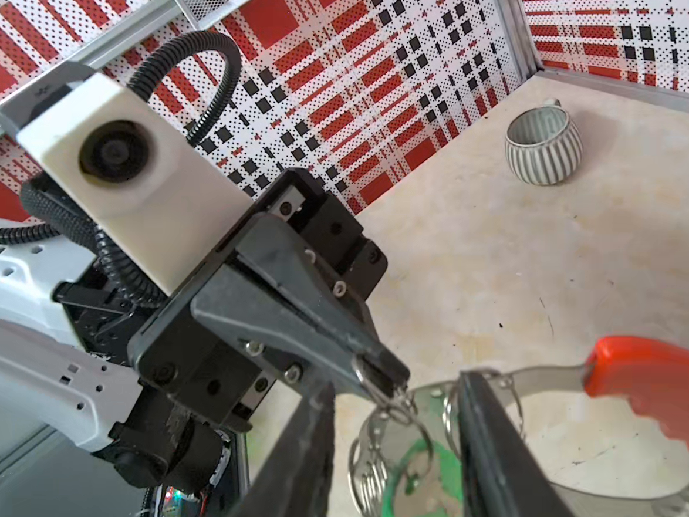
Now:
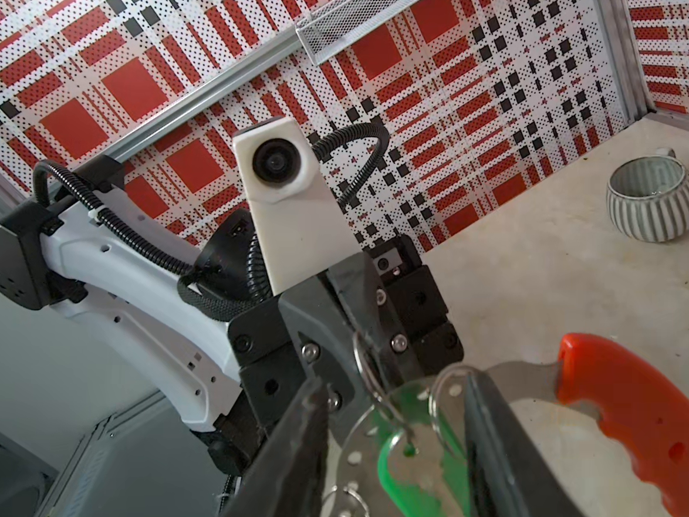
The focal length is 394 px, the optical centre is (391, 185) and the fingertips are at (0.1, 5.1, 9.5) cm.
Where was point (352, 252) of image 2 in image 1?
[243, 210]
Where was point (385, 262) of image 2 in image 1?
[288, 205]
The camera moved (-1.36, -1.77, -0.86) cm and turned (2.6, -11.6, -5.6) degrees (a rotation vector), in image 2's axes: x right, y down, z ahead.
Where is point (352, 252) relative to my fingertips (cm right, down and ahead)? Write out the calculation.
In image 1: (243, 210)
Lens distortion: small, but non-square pixels can throw off triangulation
Estimated depth ≈ 19.9 cm
Right of the camera ≈ -2.0 cm
Down from the camera ≈ 3.1 cm
Offset = (right, down, depth) - fingertips = (-2.0, 3.1, 19.9) - (0.1, 5.1, 9.5) = (-2.1, -2.0, 10.4) cm
Between the fingers? no
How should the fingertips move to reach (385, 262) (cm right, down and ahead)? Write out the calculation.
In image 1: (288, 205)
Lens distortion: small, but non-square pixels can throw off triangulation
Estimated depth ≈ 21.2 cm
Right of the camera ≈ -0.3 cm
Down from the camera ≈ 3.8 cm
Offset = (right, down, depth) - fingertips = (-0.3, 3.8, 21.2) - (0.1, 5.1, 9.5) = (-0.4, -1.3, 11.7) cm
Between the fingers? no
